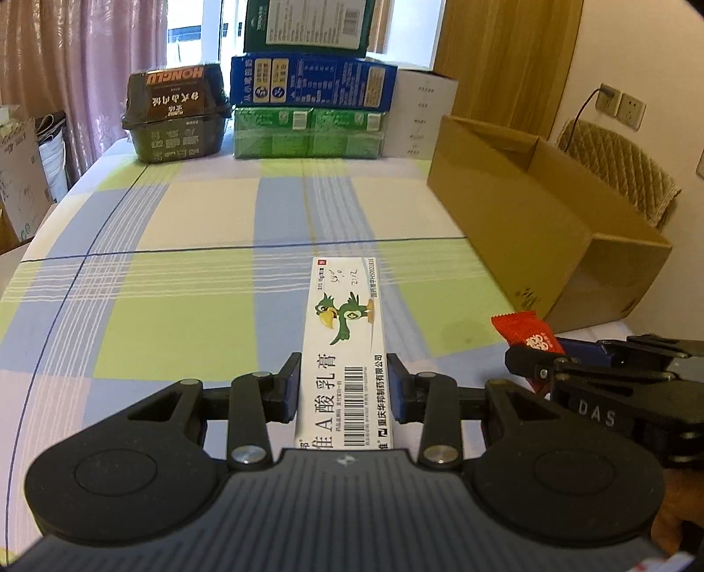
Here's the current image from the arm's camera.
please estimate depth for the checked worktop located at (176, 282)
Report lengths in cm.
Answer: Approx. 30 cm.
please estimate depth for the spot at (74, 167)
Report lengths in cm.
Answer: Approx. 113 cm.
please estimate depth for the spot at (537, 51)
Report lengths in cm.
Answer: Approx. 65 cm.
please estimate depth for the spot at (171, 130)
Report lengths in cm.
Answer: Approx. 46 cm.
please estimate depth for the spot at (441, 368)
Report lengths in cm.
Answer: Approx. 26 cm.
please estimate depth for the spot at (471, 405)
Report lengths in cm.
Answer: Approx. 9 cm.
